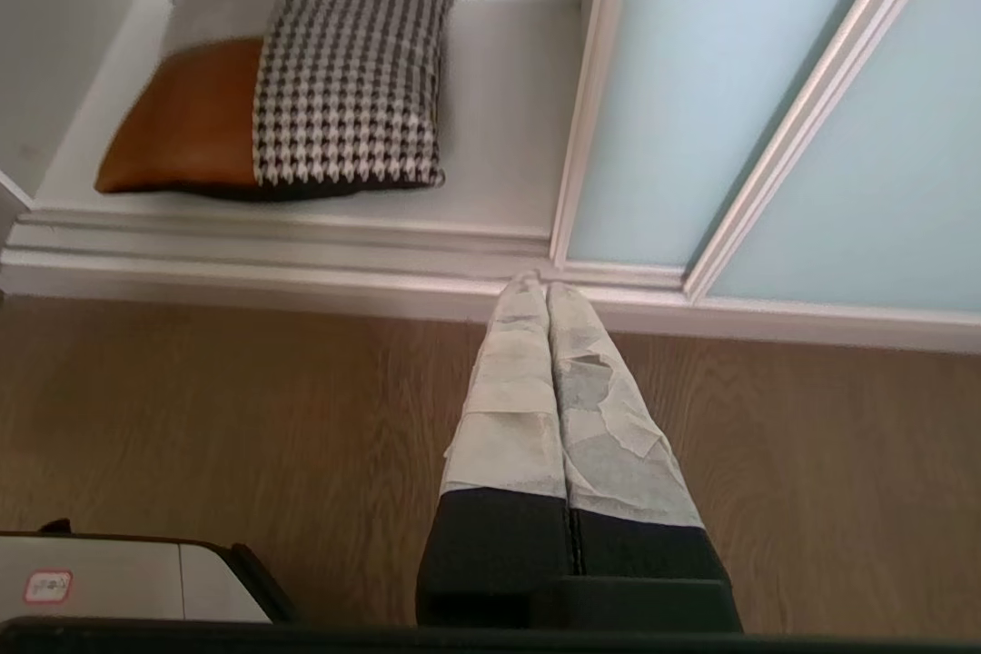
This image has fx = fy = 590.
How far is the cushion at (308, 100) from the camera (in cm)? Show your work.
Physical size: about 39.3 cm
Edge pixels: (137, 100), (437, 100)
Apparent size = 437 - 137 = 300 px
Depth = focal length * physical size / apparent size = 590 * 39.3 / 300 = 77.3 cm
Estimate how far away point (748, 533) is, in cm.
74.8
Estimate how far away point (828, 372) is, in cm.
83.0
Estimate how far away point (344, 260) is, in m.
0.801
